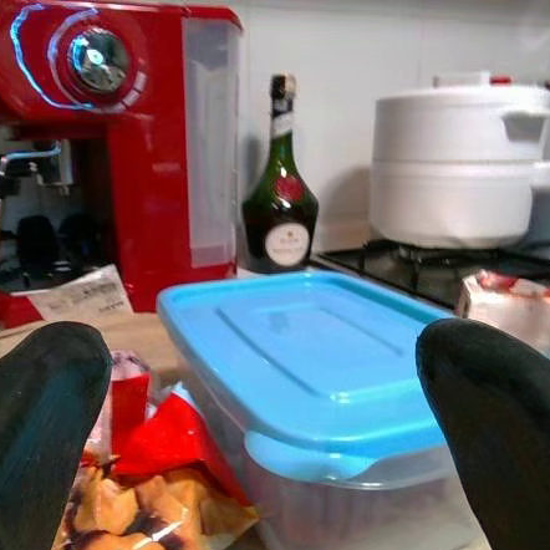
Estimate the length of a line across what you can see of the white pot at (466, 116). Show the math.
True span ≈ 8.0 cm
Endpoints: (466, 85), (466, 161)
Span in pixels = 161 - 85 = 76 px
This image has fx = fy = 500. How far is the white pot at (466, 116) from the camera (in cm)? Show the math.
Distance from the camera = focal length * true span / span in pixels = 500 * 8.0 / 76 = 52.6 cm
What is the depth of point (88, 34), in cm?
40.5
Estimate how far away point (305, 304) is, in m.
0.290
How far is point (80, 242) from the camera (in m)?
0.584
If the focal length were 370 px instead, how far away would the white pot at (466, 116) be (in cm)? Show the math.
Distance from the camera = focal length * true span / span in pixels = 370 * 8.0 / 76 = 38.9 cm
